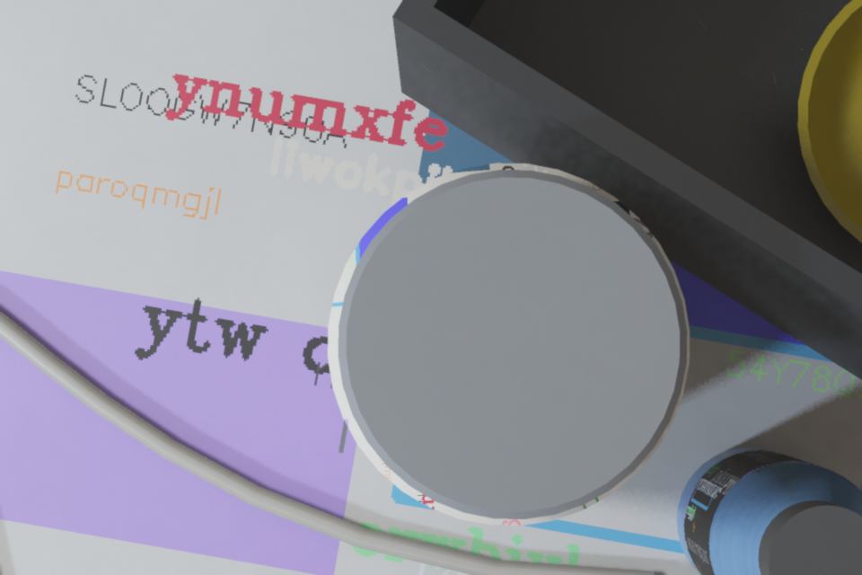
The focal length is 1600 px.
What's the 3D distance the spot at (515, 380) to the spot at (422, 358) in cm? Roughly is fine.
2 cm
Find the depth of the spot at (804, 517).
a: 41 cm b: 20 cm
a
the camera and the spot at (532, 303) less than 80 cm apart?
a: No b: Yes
b
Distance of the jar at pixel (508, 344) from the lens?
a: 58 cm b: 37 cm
b
